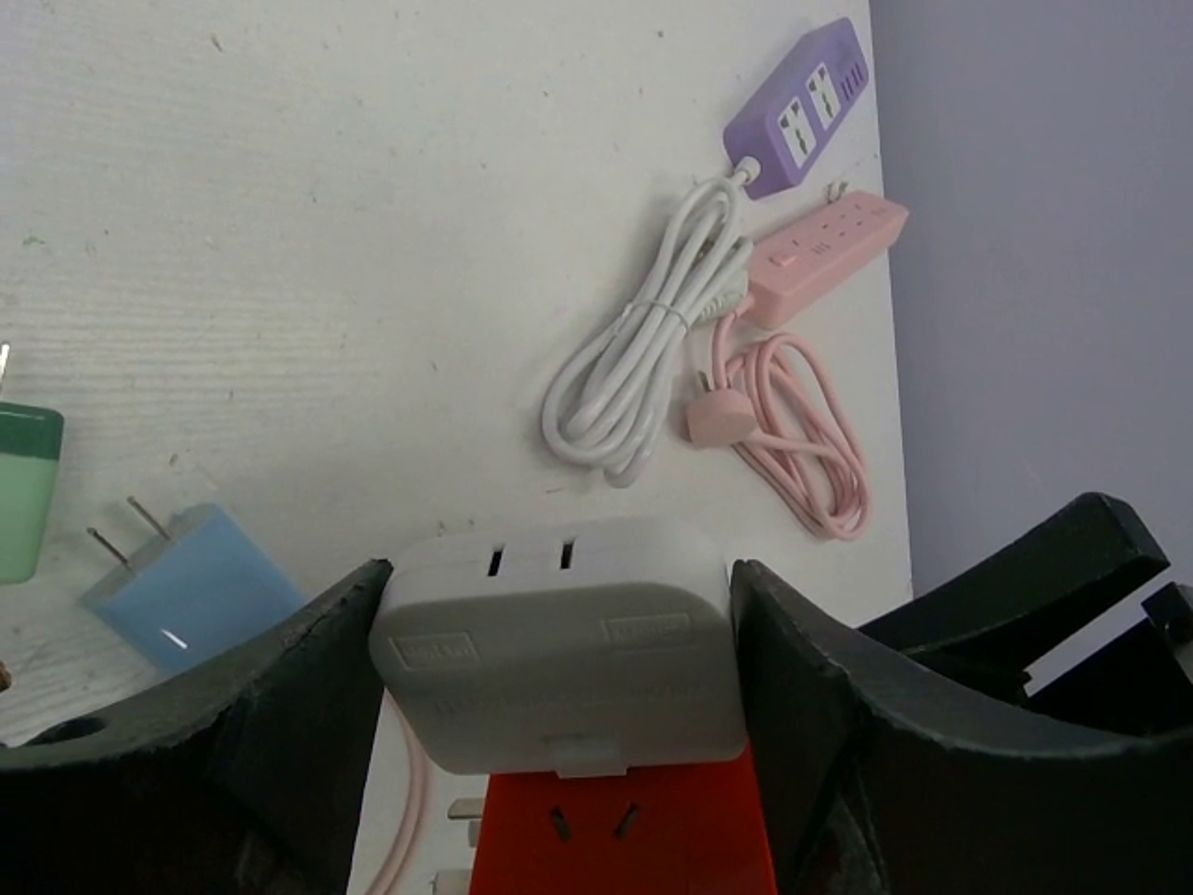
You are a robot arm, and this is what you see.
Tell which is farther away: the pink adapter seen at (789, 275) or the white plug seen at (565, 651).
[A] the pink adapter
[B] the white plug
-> [A]
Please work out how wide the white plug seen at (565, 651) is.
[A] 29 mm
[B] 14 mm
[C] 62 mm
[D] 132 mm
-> [C]
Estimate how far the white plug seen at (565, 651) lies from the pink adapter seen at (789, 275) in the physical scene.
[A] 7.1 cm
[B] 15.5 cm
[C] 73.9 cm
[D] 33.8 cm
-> [D]
